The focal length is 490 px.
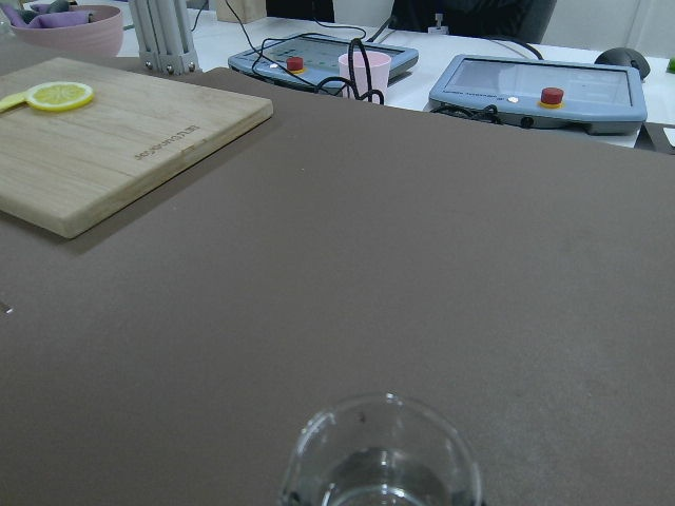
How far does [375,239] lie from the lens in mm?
323

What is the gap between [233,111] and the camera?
1.497ft

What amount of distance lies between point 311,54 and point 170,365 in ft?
2.536

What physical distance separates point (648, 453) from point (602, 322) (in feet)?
0.250

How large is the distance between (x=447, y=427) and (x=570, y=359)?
0.386 feet

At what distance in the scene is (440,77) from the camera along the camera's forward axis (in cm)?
78.5

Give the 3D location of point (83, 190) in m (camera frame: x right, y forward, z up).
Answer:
(-0.182, 0.348, 0.044)

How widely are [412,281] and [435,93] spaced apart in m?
0.520

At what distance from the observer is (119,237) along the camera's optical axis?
33.1 centimetres

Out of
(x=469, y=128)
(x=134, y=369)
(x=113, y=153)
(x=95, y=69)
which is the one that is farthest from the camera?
(x=95, y=69)

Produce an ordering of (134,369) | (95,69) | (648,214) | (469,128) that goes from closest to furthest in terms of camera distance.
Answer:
(134,369)
(648,214)
(469,128)
(95,69)

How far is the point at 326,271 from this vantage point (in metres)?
0.299

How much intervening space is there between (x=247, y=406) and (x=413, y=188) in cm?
21.7

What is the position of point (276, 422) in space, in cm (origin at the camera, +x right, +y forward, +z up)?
(-2.8, 21.8, -7.6)

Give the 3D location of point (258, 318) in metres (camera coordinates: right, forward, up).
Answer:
(-0.044, 0.269, -0.037)

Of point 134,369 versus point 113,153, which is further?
point 113,153

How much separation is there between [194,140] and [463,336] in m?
0.277

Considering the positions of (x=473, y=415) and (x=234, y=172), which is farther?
(x=234, y=172)

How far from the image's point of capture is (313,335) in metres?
0.258

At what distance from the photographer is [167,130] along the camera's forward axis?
42.7cm

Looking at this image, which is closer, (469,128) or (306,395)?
(306,395)

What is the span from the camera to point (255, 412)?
0.727 feet

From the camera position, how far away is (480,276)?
0.960 ft
